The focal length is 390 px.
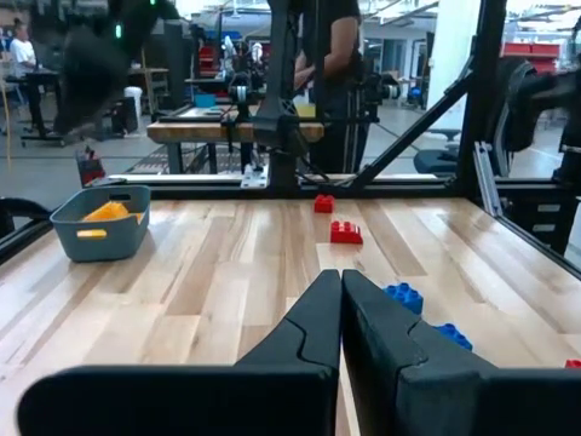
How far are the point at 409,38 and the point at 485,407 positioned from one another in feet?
14.246

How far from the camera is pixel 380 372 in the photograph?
0.068 metres

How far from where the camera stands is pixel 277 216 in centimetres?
68.1

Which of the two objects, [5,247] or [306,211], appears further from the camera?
[306,211]

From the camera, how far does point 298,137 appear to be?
752mm

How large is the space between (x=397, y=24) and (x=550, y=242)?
11.926 feet

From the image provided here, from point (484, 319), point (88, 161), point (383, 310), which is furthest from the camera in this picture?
point (88, 161)

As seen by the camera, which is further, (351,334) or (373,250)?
(373,250)

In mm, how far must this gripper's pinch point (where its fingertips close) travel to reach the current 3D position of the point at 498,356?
309

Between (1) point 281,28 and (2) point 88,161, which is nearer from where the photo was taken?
(1) point 281,28

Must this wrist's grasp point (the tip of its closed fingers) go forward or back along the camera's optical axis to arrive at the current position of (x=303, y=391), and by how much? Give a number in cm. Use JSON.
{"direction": "back", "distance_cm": 7.5}

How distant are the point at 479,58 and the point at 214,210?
54.8 cm

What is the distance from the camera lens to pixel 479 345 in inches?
14.07

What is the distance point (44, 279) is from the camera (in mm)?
480

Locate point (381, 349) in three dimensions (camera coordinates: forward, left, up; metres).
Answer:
(0.067, -0.016, -0.023)

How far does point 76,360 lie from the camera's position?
348 mm

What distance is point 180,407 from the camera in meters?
0.035

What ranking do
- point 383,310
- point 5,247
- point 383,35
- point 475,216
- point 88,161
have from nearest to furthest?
point 383,310 → point 5,247 → point 475,216 → point 88,161 → point 383,35

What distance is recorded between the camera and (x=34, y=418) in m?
0.036

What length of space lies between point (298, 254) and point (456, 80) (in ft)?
1.526

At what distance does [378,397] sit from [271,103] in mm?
700

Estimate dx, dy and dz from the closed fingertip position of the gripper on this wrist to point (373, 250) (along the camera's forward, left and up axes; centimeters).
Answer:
(44.3, -10.3, -2.5)

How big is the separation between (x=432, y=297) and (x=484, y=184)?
1.229 feet

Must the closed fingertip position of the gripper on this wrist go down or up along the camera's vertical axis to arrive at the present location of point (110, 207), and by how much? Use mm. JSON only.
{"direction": "up", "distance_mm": 35}

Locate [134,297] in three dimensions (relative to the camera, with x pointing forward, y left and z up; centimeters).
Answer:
(44.4, 17.3, -8.9)

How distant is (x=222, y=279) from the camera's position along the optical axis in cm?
48.1

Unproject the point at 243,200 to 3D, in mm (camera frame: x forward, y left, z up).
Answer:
(769, 90, 34)
